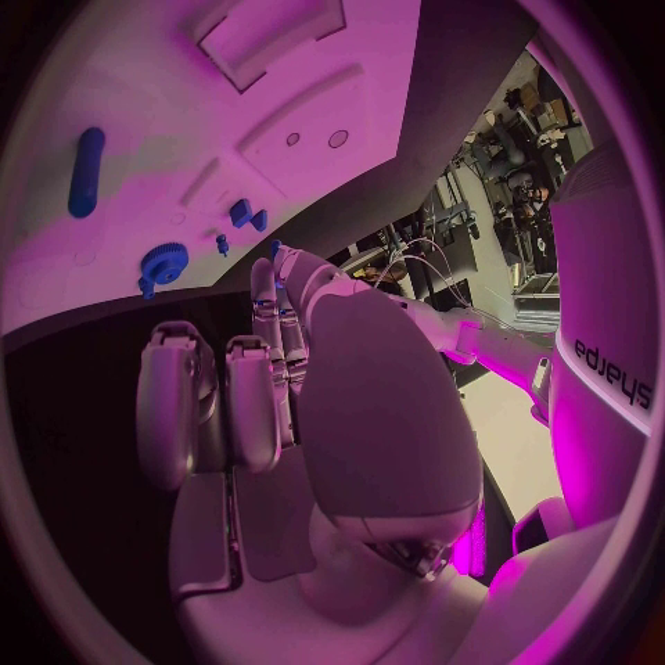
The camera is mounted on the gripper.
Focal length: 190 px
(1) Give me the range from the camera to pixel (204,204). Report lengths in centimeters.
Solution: I'd estimate 14.7cm.
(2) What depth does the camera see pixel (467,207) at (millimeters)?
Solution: It's 1011mm away.
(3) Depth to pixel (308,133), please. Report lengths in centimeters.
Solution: 13.2cm, roughly.
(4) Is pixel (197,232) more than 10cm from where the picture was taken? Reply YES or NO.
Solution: YES
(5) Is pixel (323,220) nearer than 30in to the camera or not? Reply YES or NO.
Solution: YES
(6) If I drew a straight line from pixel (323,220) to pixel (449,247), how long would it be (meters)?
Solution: Estimated: 1.290m.
